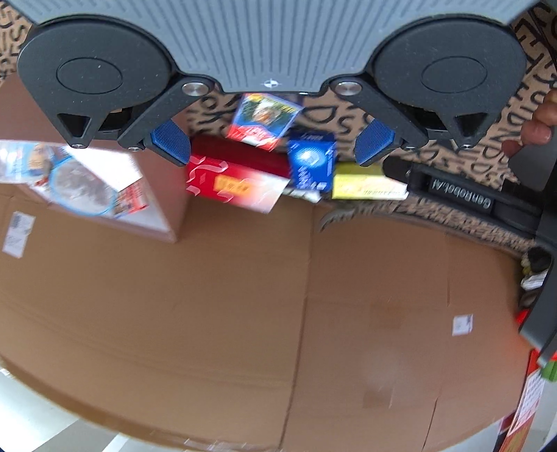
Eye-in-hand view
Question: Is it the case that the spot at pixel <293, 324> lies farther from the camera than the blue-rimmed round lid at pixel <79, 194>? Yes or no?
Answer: yes

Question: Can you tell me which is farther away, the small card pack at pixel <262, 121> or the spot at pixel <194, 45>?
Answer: small card pack at pixel <262, 121>

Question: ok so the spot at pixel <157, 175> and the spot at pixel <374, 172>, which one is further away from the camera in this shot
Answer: spot at pixel <374, 172>

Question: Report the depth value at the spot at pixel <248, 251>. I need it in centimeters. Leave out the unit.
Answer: 43.1

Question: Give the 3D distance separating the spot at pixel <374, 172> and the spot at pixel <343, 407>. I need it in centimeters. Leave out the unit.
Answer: 40.0

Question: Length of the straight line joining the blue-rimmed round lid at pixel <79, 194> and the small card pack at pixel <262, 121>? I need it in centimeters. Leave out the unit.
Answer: 26.1

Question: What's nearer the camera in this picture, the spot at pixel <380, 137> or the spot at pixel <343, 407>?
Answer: spot at pixel <380, 137>

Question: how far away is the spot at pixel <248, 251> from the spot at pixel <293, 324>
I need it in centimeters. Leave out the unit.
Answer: 14.3

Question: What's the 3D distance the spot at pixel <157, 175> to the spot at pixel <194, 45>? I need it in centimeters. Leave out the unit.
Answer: 22.5

